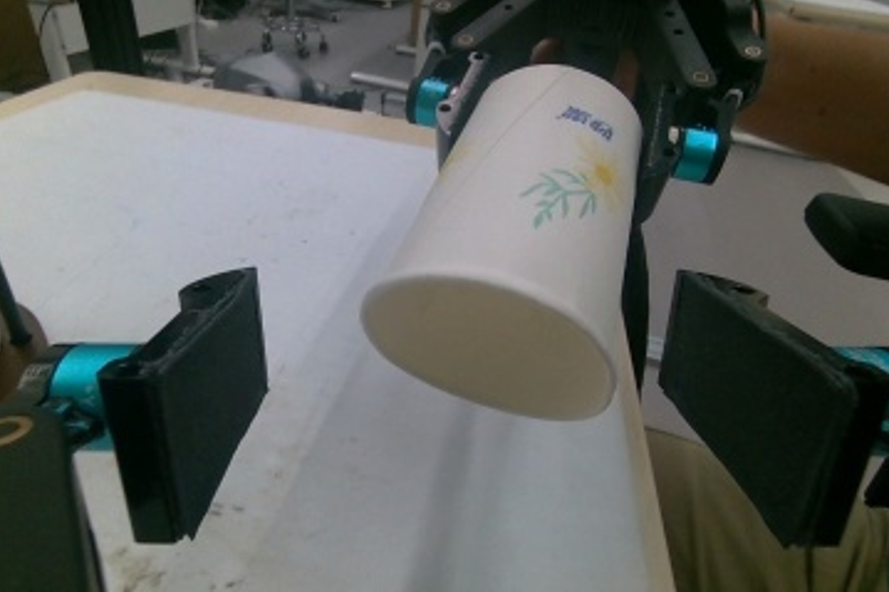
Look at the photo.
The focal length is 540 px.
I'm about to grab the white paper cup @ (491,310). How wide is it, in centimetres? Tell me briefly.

The white paper cup @ (491,310) has a width of 5.0 cm.

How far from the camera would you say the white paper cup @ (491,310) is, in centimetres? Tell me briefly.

The white paper cup @ (491,310) sits 11.0 cm from the camera.

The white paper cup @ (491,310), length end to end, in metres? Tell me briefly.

End to end, the white paper cup @ (491,310) spans about 0.090 m.

